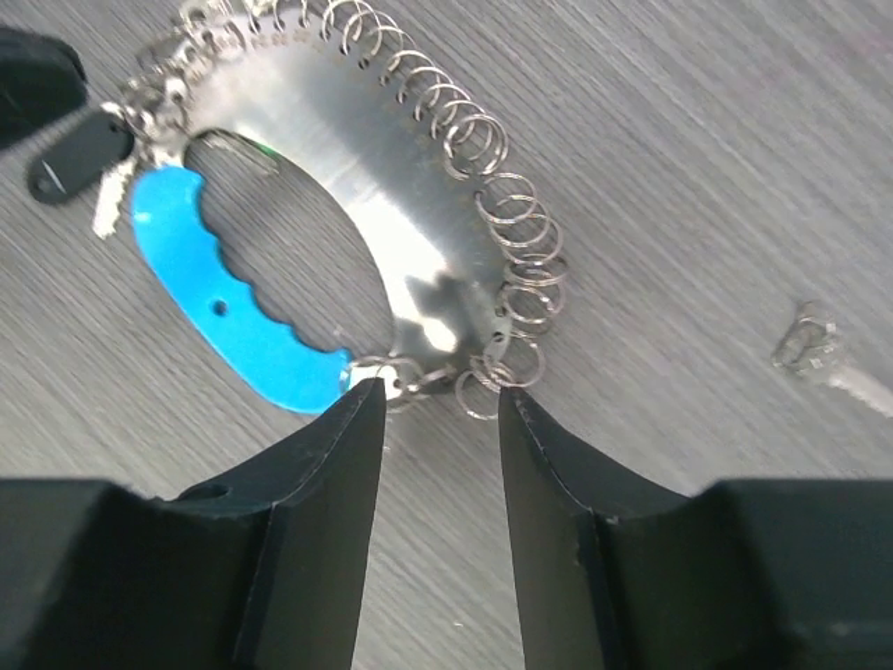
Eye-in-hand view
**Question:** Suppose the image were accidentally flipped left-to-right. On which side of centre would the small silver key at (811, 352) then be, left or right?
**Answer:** left

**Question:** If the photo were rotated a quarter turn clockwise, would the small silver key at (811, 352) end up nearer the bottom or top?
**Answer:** bottom

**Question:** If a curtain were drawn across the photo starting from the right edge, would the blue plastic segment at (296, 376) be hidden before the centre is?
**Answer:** no

